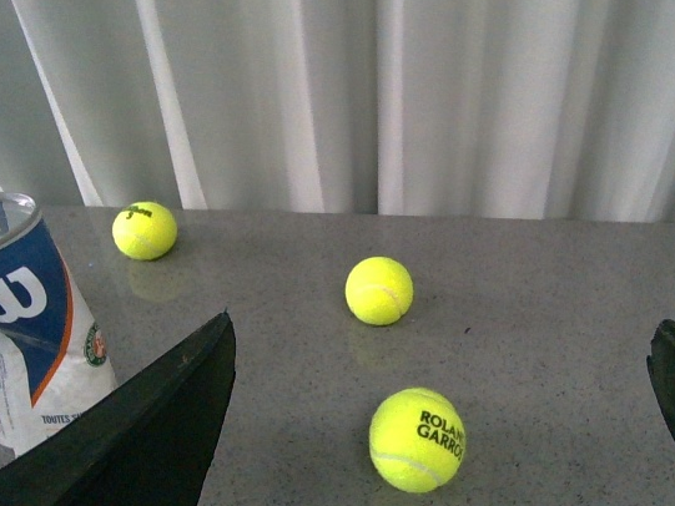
Input: In the gripper frame, what's the up/down move from the current aim to the can at (38, 333)? A rough figure will do.
Output: Down 4 in
Input: Report the distance the can at (38, 333) lies ahead of the fingertips along the gripper's heading. A rough figure will do.
Output: About 5 in
Input: What's the sideways correction so the jaws line up with the can at (38, 333)? A rough figure will do.
Output: Left 8 in
